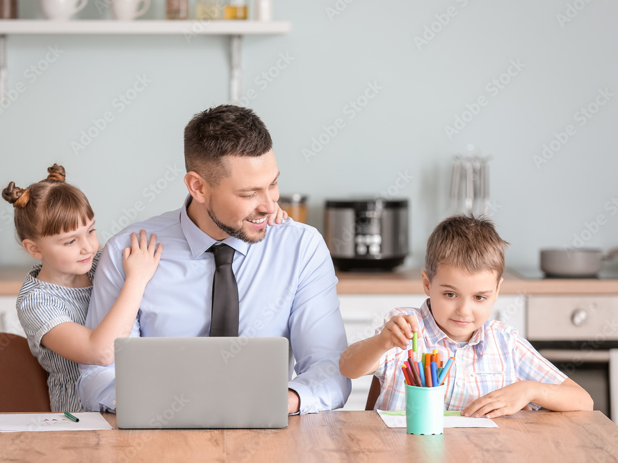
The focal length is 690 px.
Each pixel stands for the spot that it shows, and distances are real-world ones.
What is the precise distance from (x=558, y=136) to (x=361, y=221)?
1.00m

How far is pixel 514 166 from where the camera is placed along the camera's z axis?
10.1 ft

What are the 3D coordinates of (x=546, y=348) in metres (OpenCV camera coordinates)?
(0.88, 0.43, 2.58)

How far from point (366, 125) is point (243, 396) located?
2026 millimetres

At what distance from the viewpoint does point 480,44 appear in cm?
303

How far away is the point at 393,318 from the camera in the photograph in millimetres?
1251

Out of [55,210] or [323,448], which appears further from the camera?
[55,210]

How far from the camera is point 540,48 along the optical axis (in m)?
3.04

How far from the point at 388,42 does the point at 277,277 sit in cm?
168

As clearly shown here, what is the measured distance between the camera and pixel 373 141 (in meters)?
3.05

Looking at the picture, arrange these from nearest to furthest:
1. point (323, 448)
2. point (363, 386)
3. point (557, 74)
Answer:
1. point (323, 448)
2. point (363, 386)
3. point (557, 74)

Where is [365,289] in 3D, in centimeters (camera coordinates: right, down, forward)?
(21, 21, 256)

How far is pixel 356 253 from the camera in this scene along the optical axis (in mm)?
2798

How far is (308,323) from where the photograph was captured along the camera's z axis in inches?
64.3

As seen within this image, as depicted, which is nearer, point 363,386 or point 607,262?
point 363,386

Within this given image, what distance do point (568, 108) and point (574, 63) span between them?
196 mm

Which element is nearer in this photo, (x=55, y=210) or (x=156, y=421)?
(x=156, y=421)

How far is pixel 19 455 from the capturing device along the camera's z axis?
3.62 ft

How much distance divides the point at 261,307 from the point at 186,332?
0.19 metres

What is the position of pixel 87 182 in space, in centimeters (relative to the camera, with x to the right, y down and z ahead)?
(-96, -21, 300)

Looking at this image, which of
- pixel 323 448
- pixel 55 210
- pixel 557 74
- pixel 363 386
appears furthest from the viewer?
pixel 557 74

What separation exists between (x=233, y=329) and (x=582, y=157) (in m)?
2.10

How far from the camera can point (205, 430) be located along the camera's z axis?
1.22 meters
